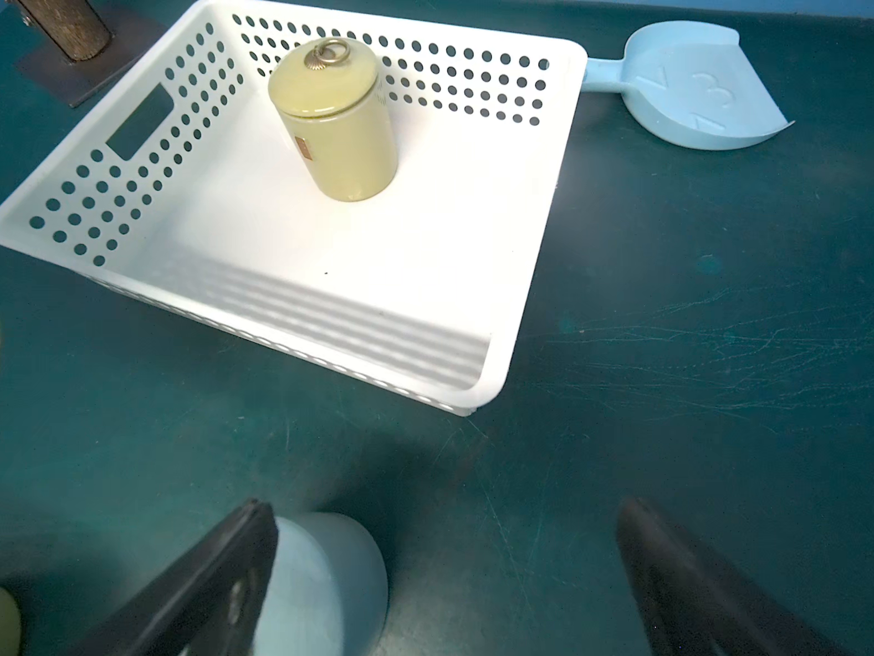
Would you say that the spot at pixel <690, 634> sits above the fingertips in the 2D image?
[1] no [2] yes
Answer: [1] no
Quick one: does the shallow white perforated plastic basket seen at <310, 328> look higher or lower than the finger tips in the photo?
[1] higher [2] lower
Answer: [1] higher
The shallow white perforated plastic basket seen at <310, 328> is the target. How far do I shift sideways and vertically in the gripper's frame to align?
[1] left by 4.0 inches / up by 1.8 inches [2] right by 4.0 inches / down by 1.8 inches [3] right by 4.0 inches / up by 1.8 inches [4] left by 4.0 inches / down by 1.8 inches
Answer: [4] left by 4.0 inches / down by 1.8 inches
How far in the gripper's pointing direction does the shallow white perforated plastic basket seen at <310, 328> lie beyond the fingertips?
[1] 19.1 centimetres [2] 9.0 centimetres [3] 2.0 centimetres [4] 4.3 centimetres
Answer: [1] 19.1 centimetres
